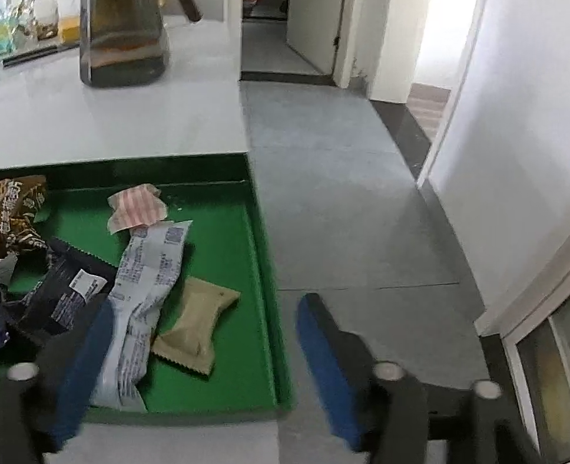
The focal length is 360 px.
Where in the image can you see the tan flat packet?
[196,326]

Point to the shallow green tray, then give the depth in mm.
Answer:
(269,282), 237 mm

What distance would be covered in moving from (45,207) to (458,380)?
1223mm

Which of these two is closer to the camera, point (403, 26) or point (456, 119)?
point (456, 119)

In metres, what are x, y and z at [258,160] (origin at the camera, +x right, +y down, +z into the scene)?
(-0.119, -0.328, 1.632)

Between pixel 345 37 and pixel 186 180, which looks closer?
pixel 186 180

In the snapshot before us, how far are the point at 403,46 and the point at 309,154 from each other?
3.341 ft

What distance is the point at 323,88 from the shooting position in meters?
2.242

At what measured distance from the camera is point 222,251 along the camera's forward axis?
11.03 inches

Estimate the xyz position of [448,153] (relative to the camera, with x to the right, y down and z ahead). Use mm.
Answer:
(708, -310, 1405)

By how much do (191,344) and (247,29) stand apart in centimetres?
334.8

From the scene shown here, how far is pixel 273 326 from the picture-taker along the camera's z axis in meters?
0.225

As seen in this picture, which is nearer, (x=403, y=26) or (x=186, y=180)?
(x=186, y=180)

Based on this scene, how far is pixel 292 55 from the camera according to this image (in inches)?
102.10

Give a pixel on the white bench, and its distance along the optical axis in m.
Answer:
(74,128), 0.368 m

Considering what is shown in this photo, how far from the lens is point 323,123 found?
1.938 m

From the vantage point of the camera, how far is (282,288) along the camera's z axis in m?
1.199

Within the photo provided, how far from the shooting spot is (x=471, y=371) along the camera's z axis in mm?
1061

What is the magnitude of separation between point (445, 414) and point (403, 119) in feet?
7.481

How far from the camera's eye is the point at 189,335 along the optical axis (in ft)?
0.691
